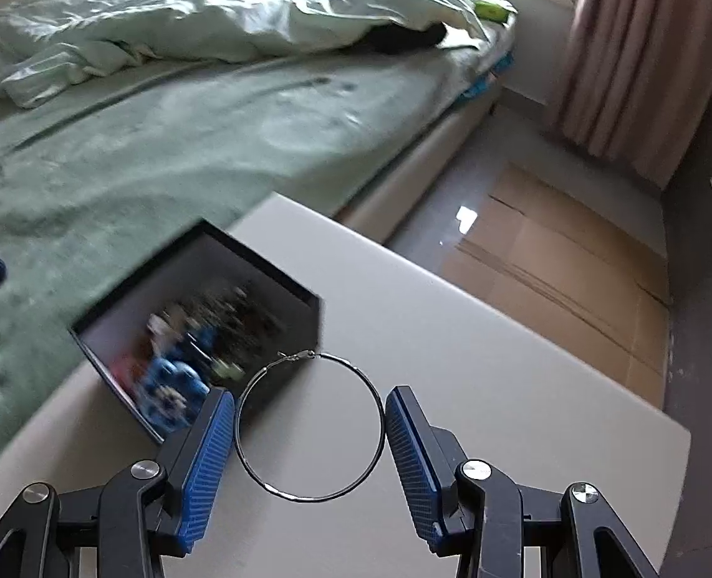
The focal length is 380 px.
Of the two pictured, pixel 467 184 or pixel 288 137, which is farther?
pixel 467 184

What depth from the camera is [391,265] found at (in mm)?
297

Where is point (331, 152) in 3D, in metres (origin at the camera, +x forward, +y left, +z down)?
(0.417, 0.025, -0.154)

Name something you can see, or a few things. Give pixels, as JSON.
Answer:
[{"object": "silver hoop earring", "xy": [312, 426]}]

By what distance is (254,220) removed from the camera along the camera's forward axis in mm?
315

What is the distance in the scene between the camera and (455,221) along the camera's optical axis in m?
0.989

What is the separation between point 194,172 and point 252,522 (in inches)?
12.55

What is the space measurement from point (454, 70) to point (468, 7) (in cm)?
14.7

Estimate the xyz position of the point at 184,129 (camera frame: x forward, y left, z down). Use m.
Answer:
(0.404, 0.201, -0.196)

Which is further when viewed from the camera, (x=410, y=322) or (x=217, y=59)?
(x=217, y=59)

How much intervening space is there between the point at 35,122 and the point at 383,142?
602mm

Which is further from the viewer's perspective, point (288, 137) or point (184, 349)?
point (288, 137)

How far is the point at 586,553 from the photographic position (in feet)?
0.160

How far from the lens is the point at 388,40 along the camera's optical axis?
59.0 centimetres

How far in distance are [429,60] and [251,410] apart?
2.212 ft

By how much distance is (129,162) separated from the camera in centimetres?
36.1

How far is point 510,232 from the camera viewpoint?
0.982 metres

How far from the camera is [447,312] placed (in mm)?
274
